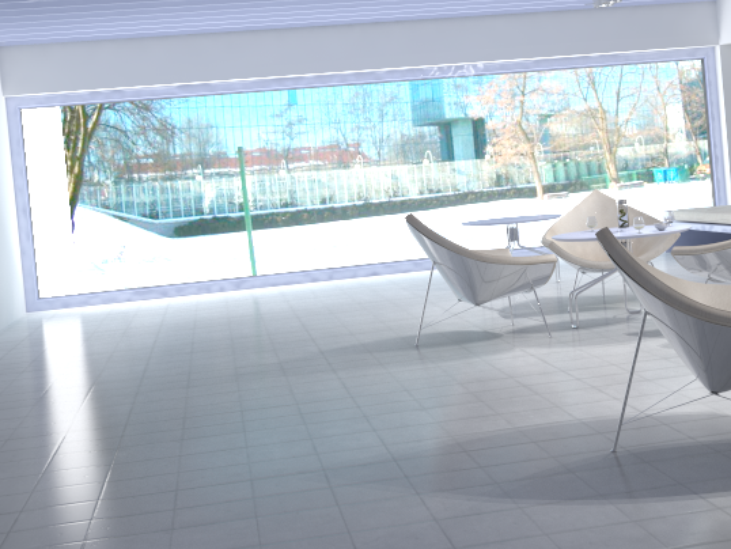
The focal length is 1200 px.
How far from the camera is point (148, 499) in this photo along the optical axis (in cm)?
408

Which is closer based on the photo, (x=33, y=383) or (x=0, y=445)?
(x=0, y=445)

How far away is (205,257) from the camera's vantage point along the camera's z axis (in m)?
13.3

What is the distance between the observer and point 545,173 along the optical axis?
44.9ft

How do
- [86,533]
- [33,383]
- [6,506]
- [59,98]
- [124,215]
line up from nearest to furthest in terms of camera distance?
1. [86,533]
2. [6,506]
3. [33,383]
4. [59,98]
5. [124,215]

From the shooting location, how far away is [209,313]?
9.83 metres

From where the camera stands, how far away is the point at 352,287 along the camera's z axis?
10882 mm

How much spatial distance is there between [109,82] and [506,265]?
233 inches

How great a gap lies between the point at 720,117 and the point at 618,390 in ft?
25.8

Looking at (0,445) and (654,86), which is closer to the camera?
(0,445)

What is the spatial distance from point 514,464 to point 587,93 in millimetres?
10225

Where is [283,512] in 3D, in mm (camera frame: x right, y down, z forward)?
(-247, 724, 3747)

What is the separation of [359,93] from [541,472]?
9.84 metres

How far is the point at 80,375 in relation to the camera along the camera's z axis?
706 cm

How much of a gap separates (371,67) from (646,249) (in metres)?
4.42

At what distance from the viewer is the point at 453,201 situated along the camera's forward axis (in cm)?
1357

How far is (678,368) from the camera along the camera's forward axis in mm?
5417

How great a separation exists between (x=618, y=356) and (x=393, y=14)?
608 centimetres

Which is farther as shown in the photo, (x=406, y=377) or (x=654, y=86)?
(x=654, y=86)

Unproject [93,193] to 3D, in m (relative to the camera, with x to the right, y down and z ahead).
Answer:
(-2.90, -0.87, 13.07)

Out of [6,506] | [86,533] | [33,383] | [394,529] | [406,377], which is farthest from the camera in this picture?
[33,383]

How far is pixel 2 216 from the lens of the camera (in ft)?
34.7

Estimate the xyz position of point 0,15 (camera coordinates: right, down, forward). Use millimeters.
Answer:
(-2807, -2000, 9404)
